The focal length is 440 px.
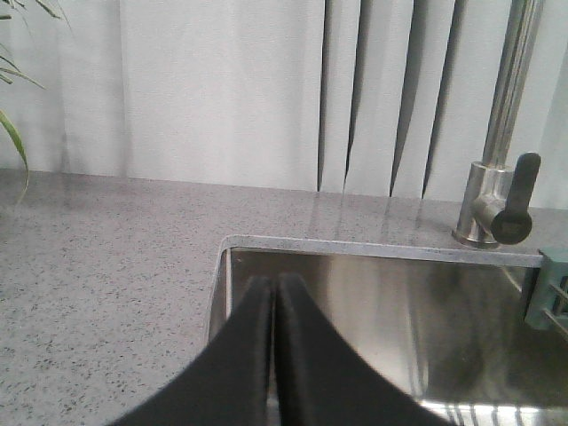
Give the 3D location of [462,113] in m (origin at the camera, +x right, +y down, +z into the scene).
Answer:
(0.265, -0.112, 0.607)

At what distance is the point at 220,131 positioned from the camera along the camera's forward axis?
0.618 meters

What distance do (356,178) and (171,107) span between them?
28.1 cm

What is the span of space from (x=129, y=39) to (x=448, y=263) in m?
0.481

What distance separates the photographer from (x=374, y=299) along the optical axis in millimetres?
497

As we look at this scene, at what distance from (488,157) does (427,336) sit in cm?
21.6

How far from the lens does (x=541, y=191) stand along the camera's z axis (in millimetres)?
655

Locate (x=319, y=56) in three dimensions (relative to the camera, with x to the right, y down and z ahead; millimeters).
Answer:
(64, -182, 579)

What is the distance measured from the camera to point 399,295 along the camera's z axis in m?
0.496

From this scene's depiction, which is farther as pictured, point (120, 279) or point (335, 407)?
point (120, 279)

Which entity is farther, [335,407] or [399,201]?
[399,201]

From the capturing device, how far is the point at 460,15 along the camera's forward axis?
1.871 feet

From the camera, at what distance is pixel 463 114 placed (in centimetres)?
60.7

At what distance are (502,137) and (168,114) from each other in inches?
16.40

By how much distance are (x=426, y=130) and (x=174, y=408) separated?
23.87 inches

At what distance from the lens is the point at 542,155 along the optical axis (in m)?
0.636

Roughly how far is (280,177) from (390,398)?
578 mm

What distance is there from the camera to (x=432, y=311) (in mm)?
502

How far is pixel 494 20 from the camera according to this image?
0.570 meters

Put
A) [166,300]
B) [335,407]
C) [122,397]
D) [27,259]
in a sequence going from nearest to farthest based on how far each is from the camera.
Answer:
[335,407]
[122,397]
[166,300]
[27,259]

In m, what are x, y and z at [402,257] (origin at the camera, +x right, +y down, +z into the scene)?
(0.146, 0.071, 0.487)

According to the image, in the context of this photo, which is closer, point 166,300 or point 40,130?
point 166,300

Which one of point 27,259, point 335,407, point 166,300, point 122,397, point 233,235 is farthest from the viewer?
point 233,235
